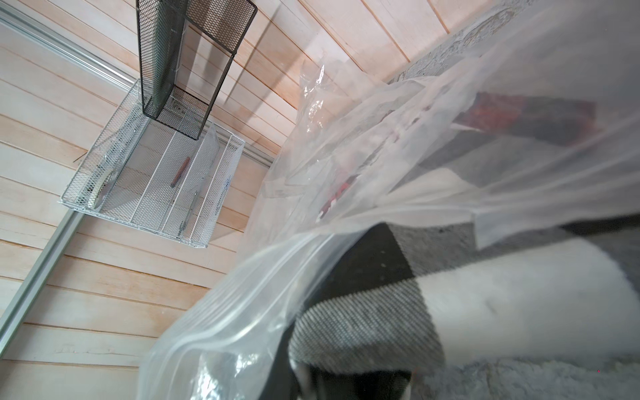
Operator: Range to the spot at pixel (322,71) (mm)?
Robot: About 478 mm
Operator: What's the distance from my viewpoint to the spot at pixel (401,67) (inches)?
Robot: About 17.3 in
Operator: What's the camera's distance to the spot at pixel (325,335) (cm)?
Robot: About 6.2 cm
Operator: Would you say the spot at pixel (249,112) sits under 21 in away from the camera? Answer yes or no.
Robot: No
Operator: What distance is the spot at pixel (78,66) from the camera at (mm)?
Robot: About 596 mm
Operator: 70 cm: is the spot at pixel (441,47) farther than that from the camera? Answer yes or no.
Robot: No
